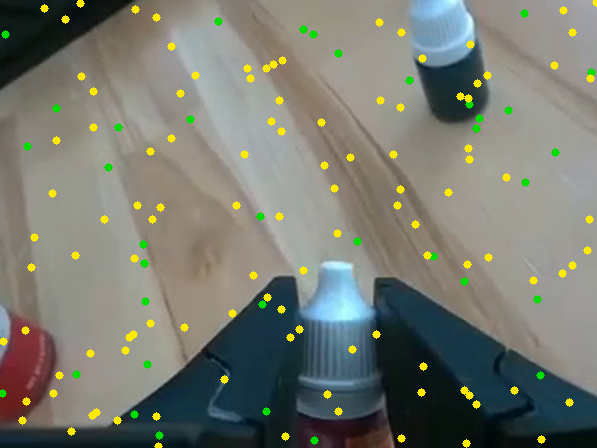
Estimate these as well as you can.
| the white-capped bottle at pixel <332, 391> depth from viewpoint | 99mm |
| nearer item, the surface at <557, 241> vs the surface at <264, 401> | the surface at <264, 401> |
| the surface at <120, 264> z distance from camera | 204mm |
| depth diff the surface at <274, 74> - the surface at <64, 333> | 32mm |
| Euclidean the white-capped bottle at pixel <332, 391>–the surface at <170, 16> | 238mm |
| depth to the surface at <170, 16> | 285mm |
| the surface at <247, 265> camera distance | 182mm |
